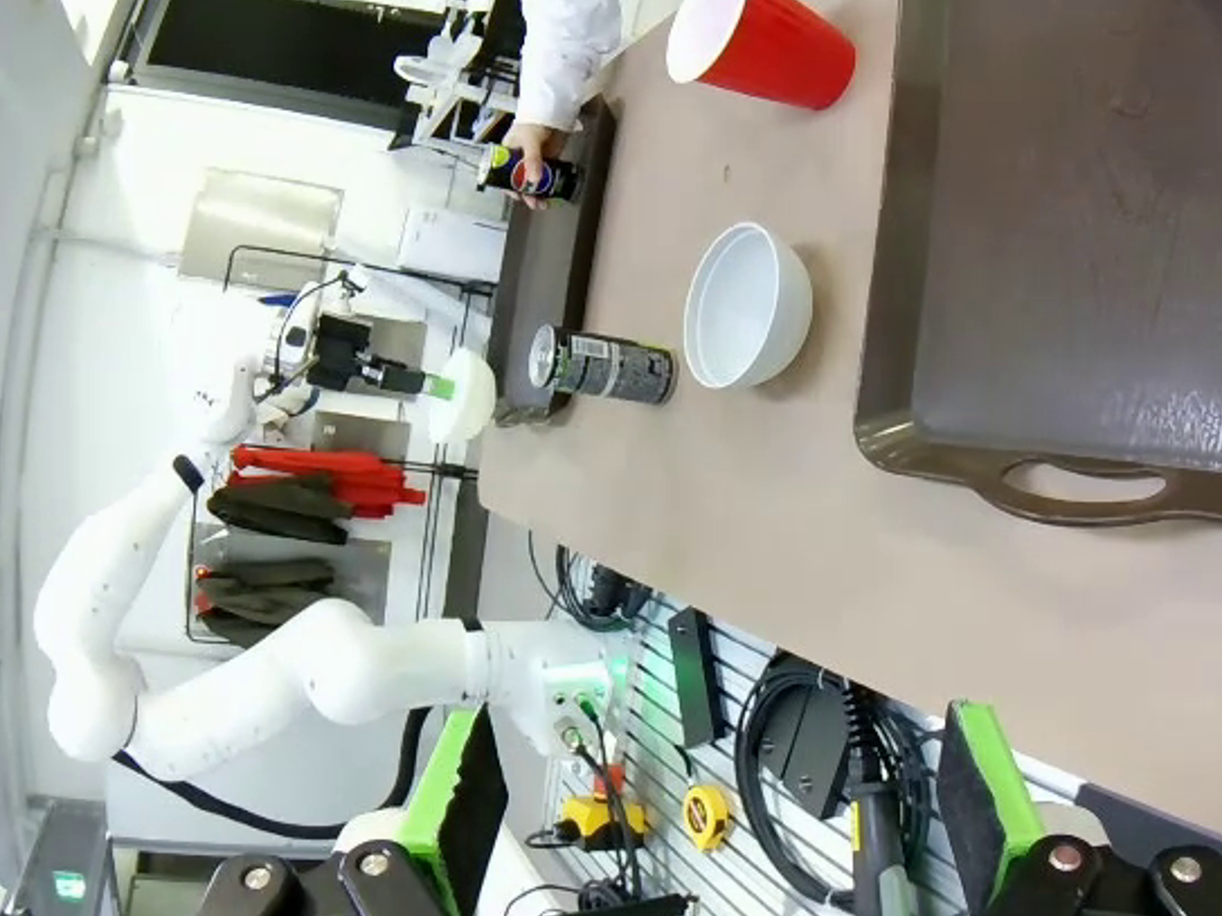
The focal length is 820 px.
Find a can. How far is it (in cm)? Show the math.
Position in the image: (590, 365)
Endpoints: (529, 354), (673, 381)
Span in pixels = sqrt((673 - 529)**2 + (381 - 354)**2) = 147 px
Physical span ~ 12.2 cm
Distance from the camera = focal length * physical span / span in pixels = 820 * 12.2 / 147 = 68.1 cm
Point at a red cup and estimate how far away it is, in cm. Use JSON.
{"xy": [746, 39], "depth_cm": 45.6}
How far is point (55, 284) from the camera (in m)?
2.701
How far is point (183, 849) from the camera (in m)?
3.263
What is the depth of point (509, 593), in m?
3.797
